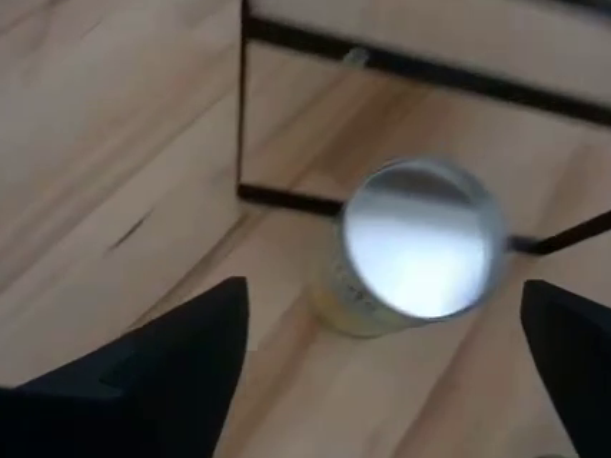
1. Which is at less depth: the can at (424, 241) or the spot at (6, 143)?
The can at (424, 241).
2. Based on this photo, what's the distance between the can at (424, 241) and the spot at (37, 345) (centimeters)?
About 19.3 centimeters.
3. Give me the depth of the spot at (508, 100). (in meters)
About 0.151 meters.
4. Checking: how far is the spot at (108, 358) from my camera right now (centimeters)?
About 6.9 centimeters.
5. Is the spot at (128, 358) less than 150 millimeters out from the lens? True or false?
True.
